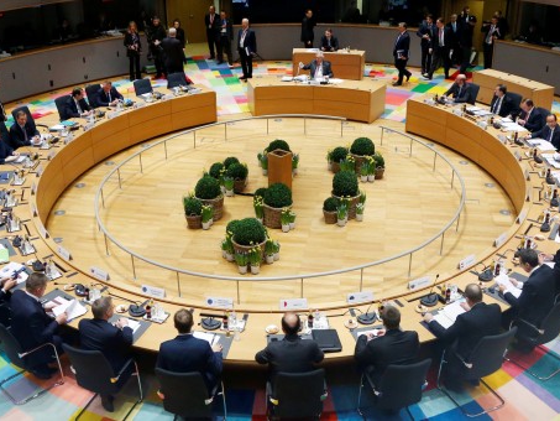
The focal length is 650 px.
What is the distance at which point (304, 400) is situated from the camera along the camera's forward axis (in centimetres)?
669

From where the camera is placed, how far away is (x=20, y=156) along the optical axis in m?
12.4

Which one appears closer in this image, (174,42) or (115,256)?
(115,256)

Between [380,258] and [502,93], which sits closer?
[380,258]

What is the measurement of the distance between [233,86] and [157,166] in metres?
6.63

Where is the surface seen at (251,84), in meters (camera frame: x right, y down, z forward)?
(-0.78, -3.43, 17.63)

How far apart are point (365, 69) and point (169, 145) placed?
9.45 meters

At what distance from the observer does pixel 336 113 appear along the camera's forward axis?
57.3 feet

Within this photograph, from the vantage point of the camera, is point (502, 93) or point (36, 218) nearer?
point (36, 218)

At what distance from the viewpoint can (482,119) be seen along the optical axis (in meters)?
14.6

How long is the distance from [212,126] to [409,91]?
6.88 m

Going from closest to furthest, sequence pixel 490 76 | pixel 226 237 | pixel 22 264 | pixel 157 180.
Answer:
pixel 22 264, pixel 226 237, pixel 157 180, pixel 490 76

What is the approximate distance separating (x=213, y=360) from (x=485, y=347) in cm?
296

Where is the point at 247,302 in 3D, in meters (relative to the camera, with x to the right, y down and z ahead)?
(-0.49, 1.42, 9.92)

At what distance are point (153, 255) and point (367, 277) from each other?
369cm

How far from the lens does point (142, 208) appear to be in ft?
42.0

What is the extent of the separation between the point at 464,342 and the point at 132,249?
6257 millimetres

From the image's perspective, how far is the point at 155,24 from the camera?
20.7 metres

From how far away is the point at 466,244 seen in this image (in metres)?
11.5

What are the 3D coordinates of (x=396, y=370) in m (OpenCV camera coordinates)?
(1.18, 1.63, 6.57)

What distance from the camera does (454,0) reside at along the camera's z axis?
74.6 feet

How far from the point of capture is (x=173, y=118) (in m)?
16.5

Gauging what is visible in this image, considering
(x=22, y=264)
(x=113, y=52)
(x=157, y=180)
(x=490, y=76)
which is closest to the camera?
(x=22, y=264)
